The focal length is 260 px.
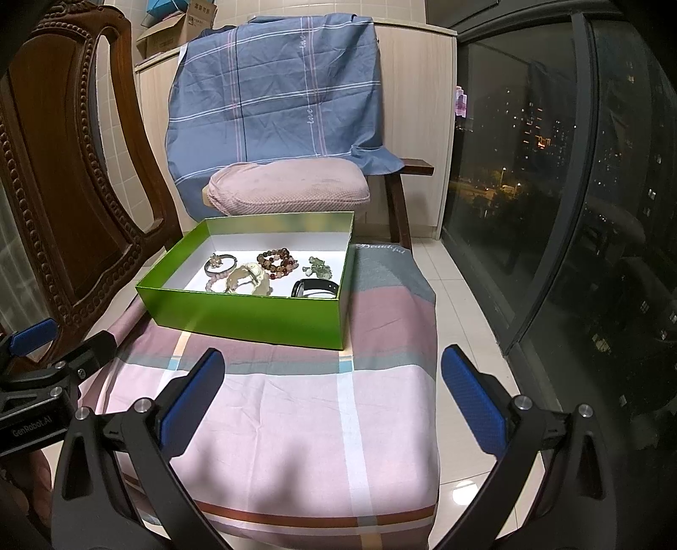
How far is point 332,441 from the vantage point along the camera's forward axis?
191 mm

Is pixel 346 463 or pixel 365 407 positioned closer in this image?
pixel 346 463

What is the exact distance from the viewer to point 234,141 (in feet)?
3.054

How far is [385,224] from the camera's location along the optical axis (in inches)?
49.22

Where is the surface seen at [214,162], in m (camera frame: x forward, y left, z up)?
(0.920, 0.497, 0.465)

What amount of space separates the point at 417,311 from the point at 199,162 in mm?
1020

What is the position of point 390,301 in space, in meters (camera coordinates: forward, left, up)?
(0.326, -0.071, -0.033)

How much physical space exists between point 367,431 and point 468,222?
1.093 metres

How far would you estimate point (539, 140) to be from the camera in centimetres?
50.1

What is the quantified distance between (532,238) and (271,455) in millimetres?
826

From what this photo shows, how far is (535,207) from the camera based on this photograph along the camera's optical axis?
584 millimetres

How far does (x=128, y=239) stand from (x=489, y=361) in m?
0.979

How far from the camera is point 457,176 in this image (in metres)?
1.101

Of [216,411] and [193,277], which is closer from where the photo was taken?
[216,411]

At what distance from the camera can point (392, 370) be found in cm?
24.6

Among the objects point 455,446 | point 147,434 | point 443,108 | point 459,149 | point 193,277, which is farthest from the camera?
point 459,149

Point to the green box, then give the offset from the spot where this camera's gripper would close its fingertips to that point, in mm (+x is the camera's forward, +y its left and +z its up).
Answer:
(250,315), offset (130, 89, -6)

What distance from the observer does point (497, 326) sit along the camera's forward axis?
30.70 inches
